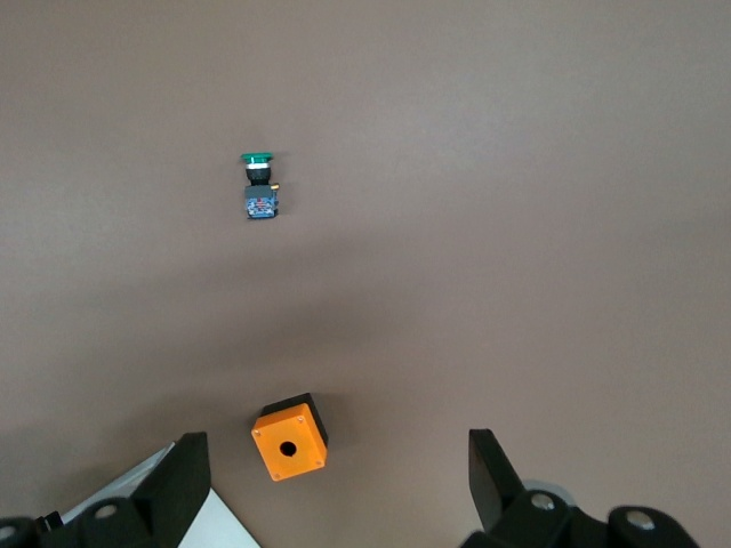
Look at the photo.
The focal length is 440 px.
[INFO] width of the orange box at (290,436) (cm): 8.7
